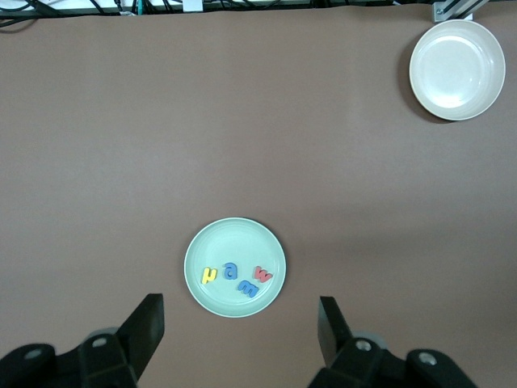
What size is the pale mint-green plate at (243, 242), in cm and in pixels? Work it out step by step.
Real span: about 20.1 cm
Edge pixels: (184, 267), (285, 267)
Span in the image = 285 - 184 = 101 px
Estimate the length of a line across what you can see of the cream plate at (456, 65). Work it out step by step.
Real span: about 19.9 cm
Edge pixels: (457, 20), (457, 120)
Span in the image = 120 - 20 = 100 px
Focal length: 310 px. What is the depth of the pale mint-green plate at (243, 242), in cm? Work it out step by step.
Distance = focal length * real span / span in the image = 310 * 20.1 / 101 = 61.7 cm
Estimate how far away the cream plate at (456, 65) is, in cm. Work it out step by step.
Distance = focal length * real span / span in the image = 310 * 19.9 / 100 = 61.7 cm
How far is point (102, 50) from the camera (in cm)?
61.4
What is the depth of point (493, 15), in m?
0.649
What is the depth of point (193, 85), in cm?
62.4
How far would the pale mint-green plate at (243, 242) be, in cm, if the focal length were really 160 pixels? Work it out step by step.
Distance = focal length * real span / span in the image = 160 * 20.1 / 101 = 31.8 cm
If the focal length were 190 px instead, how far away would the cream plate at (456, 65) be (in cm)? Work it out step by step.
Distance = focal length * real span / span in the image = 190 * 19.9 / 100 = 37.8 cm
